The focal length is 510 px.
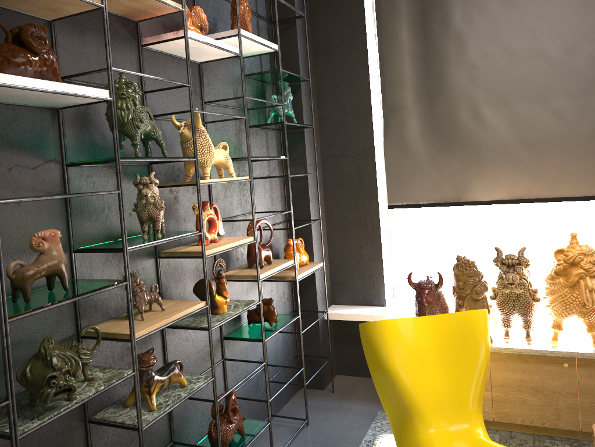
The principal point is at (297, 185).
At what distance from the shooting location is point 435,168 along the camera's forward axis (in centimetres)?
370

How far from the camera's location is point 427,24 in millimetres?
3648

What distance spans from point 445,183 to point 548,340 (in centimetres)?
121

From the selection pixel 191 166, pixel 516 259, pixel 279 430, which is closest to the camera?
pixel 191 166

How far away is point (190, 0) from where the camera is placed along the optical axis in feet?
9.32

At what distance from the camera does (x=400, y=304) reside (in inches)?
155

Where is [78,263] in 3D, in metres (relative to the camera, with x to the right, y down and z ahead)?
(-0.86, 0.30, 2.03)

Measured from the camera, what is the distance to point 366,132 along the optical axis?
3882 millimetres

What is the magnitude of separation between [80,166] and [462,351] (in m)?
1.92

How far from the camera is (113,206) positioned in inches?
87.5

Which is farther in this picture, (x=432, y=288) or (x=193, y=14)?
(x=432, y=288)

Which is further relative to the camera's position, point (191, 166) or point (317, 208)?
point (317, 208)

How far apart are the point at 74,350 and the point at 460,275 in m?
2.13

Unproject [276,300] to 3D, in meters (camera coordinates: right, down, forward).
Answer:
(-0.14, 0.80, 3.60)

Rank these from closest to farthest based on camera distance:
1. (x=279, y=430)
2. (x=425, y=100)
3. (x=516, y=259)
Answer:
(x=516, y=259)
(x=279, y=430)
(x=425, y=100)

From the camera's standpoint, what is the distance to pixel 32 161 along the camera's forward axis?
187 centimetres

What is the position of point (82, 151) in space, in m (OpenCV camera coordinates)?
(-0.87, -0.14, 2.08)

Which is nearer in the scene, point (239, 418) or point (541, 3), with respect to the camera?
point (239, 418)

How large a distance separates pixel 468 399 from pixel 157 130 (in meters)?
1.88

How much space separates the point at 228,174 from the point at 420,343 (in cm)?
145

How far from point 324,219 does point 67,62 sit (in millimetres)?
2409

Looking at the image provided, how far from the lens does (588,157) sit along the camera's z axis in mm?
3306

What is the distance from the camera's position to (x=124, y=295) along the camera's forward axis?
2.25 meters
